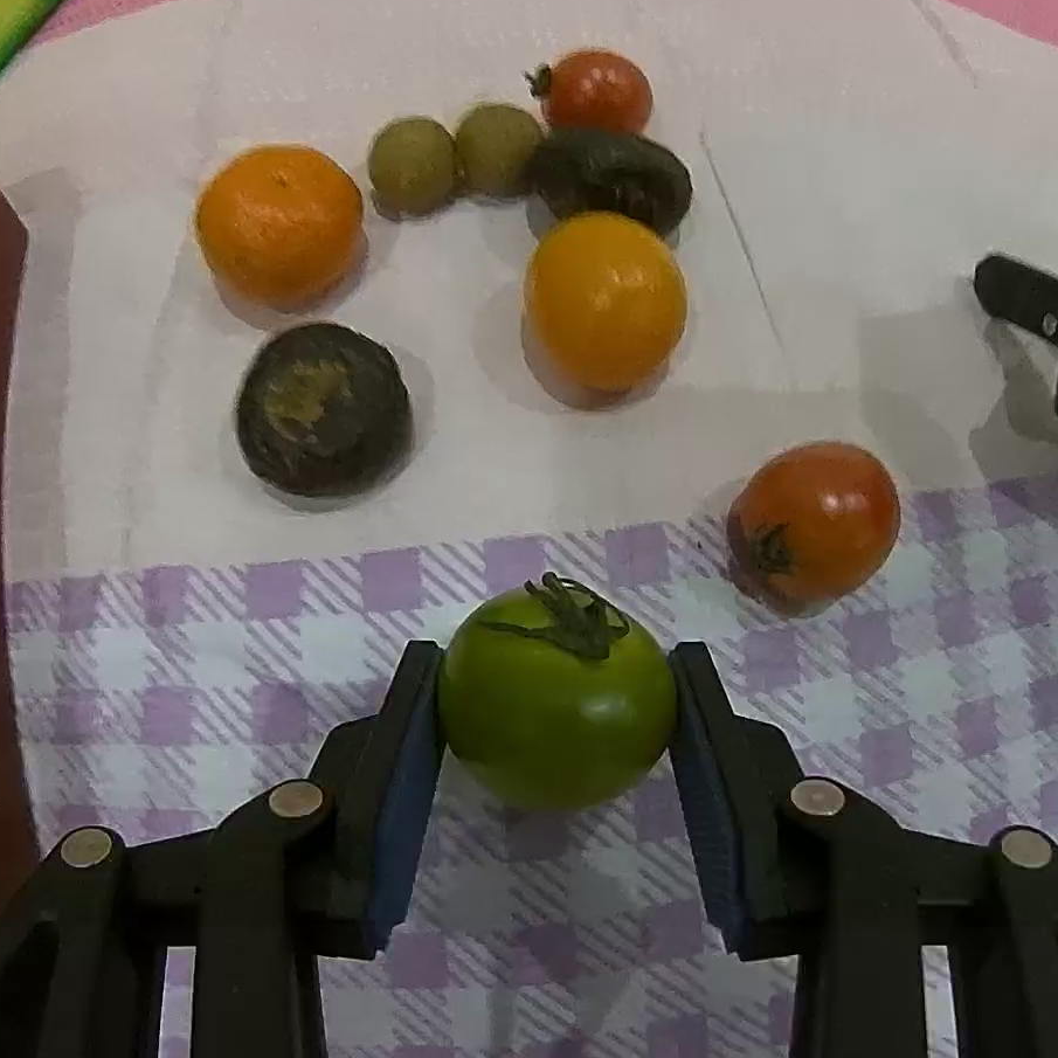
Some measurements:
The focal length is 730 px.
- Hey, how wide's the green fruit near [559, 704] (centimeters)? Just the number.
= 3.6
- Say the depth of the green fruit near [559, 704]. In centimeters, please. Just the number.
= 9.7
